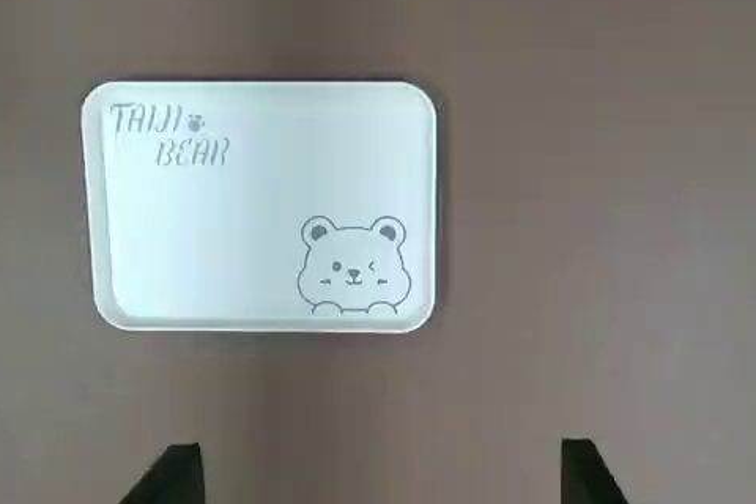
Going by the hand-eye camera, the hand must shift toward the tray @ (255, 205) up.
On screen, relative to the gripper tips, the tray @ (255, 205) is higher.
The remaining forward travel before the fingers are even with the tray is 394 millimetres.
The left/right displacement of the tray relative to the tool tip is 140 millimetres to the left.
